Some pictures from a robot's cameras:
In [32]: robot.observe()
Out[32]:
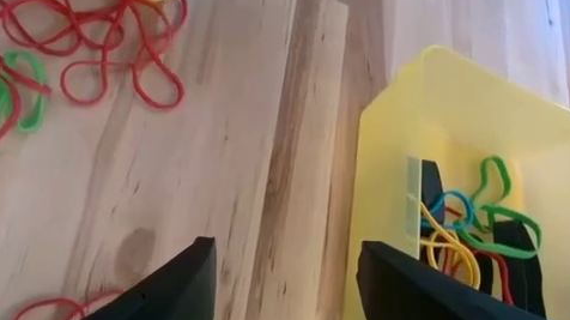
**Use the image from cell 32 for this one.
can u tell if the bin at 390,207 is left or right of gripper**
Right.

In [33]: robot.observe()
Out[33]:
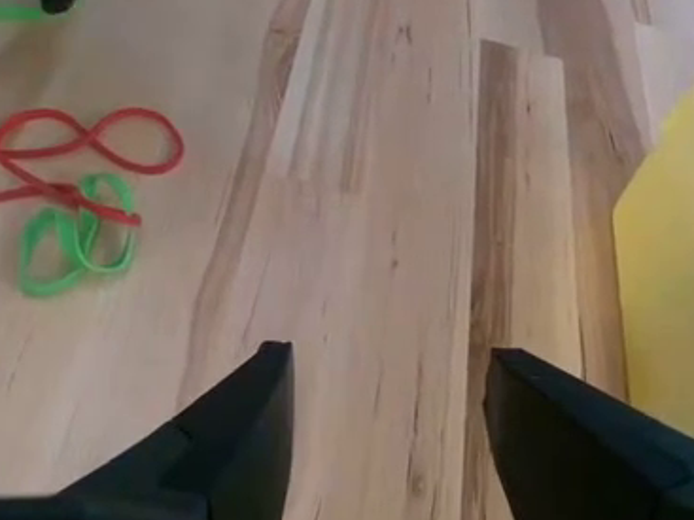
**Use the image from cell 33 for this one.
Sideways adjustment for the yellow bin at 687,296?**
10.2 centimetres to the right.

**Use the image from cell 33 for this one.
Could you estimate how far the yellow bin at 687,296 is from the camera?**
19.7 centimetres.

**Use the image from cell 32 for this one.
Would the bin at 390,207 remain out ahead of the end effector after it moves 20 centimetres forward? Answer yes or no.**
No.

